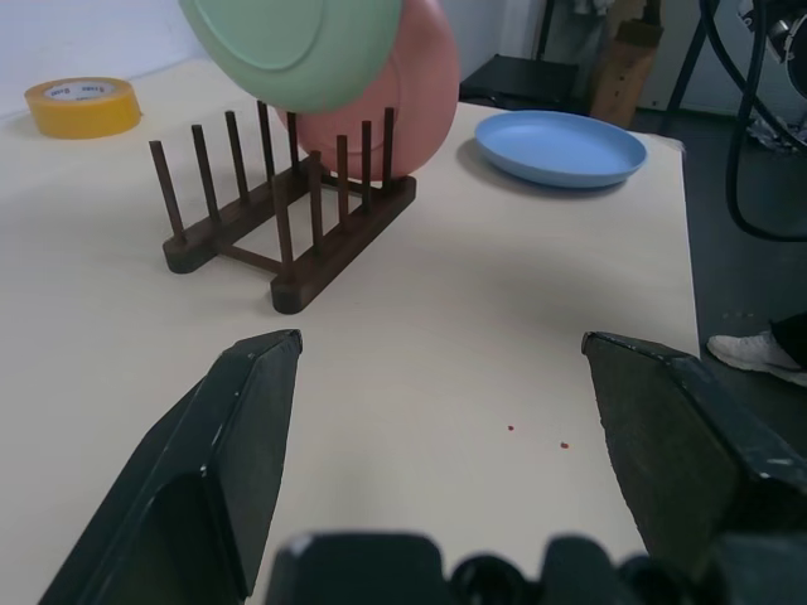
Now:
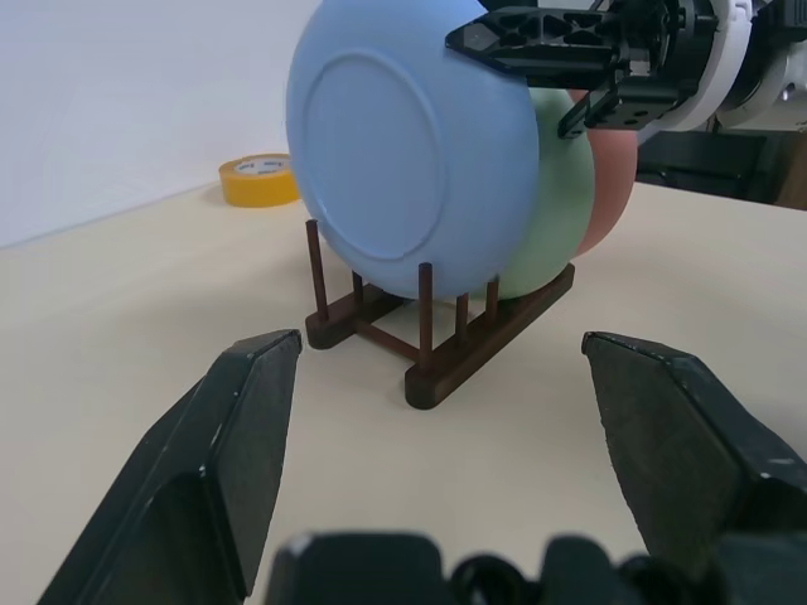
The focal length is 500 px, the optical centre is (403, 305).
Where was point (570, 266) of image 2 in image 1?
[411, 179]
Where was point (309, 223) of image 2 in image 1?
[153, 145]
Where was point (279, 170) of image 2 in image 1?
[102, 96]
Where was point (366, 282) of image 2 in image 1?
[222, 206]
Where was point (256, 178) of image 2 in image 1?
[75, 105]
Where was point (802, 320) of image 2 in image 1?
[594, 213]
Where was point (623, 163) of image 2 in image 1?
[448, 79]
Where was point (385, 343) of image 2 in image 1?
[247, 260]
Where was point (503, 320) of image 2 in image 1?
[356, 229]
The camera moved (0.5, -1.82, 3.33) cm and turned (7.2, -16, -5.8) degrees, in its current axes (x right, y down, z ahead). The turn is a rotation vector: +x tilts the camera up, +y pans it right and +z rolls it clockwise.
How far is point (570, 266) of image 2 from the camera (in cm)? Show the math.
Same point in image 1: (411, 179)
Lens distortion: small
With the camera's turn undone = (411, 179) rotated by (-7.2, 16, 5.8) degrees = (563, 249)
Parallax in y = 249 - 266 = -17 px
Pixels from centre = 249 - 305 = -56 px
Depth = (focal length * move down - pixels from centre * move ahead) / parallax = (500 * (-1.82) - (-56) * 3.33) / (-17) = (-910 - (-186.48)) / (-17) = -723.52 / (-17) = 42.6 cm
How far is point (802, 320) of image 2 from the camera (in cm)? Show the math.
Same point in image 1: (594, 213)
Lens distortion: too large to triangulate
Estimated depth: about 37.2 cm
